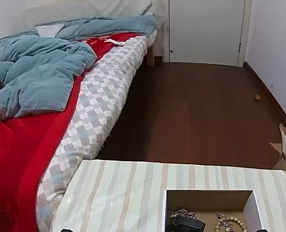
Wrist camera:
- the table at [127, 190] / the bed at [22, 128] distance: 0.4 meters.
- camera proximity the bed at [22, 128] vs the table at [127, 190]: The table.
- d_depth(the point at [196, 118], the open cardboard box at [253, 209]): 1.1 meters.
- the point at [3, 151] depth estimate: 0.5 meters.
